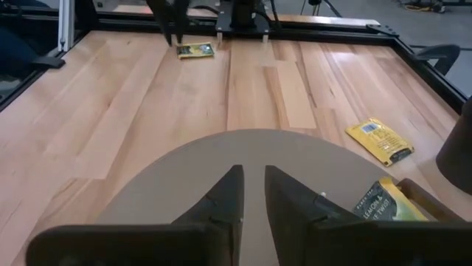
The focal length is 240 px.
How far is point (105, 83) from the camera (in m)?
0.416
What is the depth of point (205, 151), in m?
0.314
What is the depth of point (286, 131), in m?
0.349
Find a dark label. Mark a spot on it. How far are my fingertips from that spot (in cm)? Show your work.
Where the fingertips would meet: pixel (257, 175), depth ≈ 10.9 cm
Dark label: pixel (196, 50), depth ≈ 51.2 cm
Ahead = object depth - fingertip depth = 51.2 - 10.9 = 40.3 cm
Right of the fingertips ≈ -9.2 cm
Down from the fingertips ≈ -19.8 cm
Distance = sqrt(ahead^2 + right^2 + down^2) = sqrt(40.3^2 + (-9.2)^2 + (-19.8)^2) = 45.8 cm
